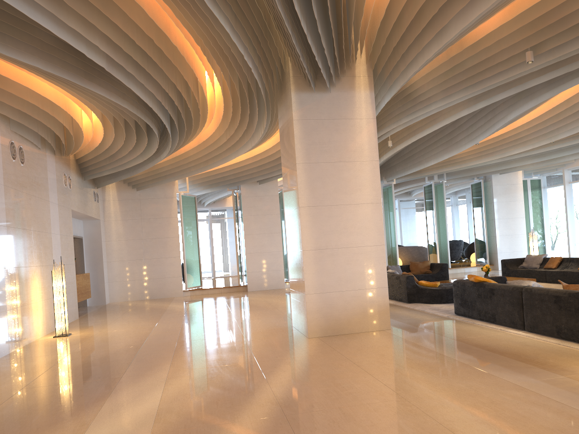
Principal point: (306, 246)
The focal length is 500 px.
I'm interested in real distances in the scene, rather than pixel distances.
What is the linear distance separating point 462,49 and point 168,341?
6107 mm

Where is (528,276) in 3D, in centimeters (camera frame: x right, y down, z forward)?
(577, 78, 1305)

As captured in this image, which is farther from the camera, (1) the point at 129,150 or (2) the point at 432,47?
(1) the point at 129,150

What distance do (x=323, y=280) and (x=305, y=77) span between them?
9.48 feet

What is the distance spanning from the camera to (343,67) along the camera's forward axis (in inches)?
288

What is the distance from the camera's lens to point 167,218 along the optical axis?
16.3 meters

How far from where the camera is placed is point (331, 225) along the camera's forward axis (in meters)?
7.24

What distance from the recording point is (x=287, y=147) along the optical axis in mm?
7733

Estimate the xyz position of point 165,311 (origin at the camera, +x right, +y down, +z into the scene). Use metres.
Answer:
(-3.45, 1.59, 12.21)

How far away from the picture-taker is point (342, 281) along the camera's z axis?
726cm

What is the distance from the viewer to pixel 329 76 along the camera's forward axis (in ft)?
23.7

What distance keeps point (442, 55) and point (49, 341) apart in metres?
7.90

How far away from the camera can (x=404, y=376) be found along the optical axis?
4775 millimetres

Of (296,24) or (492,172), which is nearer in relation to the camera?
(296,24)

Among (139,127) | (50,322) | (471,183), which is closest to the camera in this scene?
(50,322)

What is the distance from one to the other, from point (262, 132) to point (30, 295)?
5.04 metres

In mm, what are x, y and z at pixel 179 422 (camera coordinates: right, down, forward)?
(-987, 1369, 3887)

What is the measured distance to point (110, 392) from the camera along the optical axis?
4.93m

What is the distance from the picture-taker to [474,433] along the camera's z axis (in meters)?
3.26

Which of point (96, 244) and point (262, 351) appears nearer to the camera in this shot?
point (262, 351)

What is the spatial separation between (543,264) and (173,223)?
1114cm

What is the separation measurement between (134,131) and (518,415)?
8.20 m

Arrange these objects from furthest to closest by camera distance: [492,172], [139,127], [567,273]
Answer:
[492,172] → [567,273] → [139,127]
